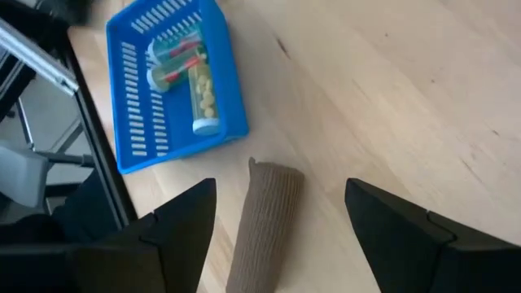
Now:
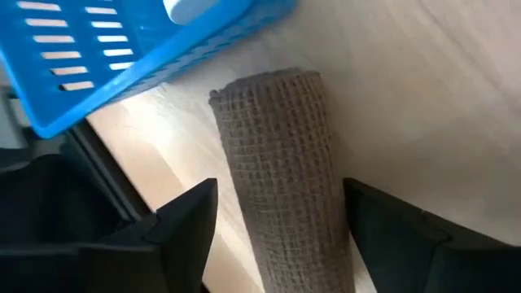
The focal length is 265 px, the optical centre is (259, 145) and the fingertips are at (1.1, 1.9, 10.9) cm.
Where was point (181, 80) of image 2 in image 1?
[189, 160]
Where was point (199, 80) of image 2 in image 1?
[198, 161]
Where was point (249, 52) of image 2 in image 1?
[225, 152]
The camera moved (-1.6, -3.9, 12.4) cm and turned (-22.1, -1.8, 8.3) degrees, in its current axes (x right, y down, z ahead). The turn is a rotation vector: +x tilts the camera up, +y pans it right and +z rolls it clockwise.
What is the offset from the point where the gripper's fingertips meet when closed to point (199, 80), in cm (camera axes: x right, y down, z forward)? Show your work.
Match in image 1: (198, 161)
Lens distortion: too large to triangulate
Estimated depth ≈ 12.7 cm
Right of the camera = (x - centre x) × depth / focal length = (199 - 259) × 12.7 / 265 = -2.9 cm
Down from the camera = (y - centre y) × depth / focal length = (80 - 145) × 12.7 / 265 = -3.1 cm
From the fingertips = (right, down, depth) - fingertips = (-2.9, -3.1, 12.7) - (1.1, 1.9, 10.9) = (-4.0, -5.0, 1.8) cm
Would closing now pinch that exact spot? no
